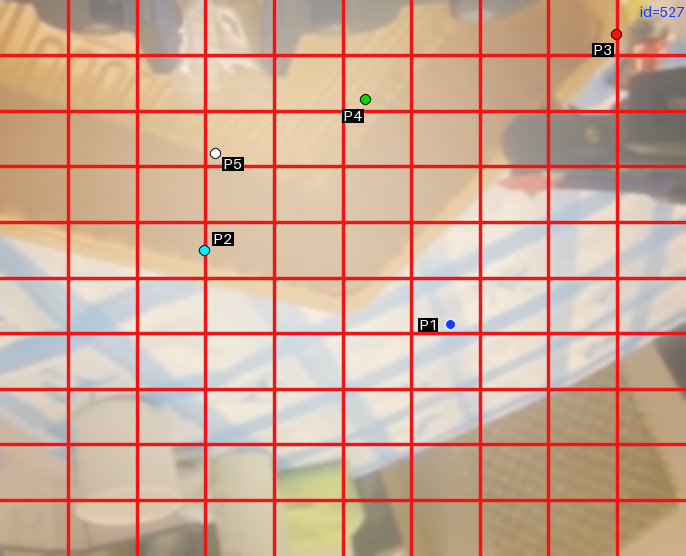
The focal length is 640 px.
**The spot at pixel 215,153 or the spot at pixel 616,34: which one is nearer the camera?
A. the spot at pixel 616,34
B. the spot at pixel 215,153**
A

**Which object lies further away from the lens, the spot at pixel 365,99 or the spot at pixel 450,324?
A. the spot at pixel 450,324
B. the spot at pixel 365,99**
A

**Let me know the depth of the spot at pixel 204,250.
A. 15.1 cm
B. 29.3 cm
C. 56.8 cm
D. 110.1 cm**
B

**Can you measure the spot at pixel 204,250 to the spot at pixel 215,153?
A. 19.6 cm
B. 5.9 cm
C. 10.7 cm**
B

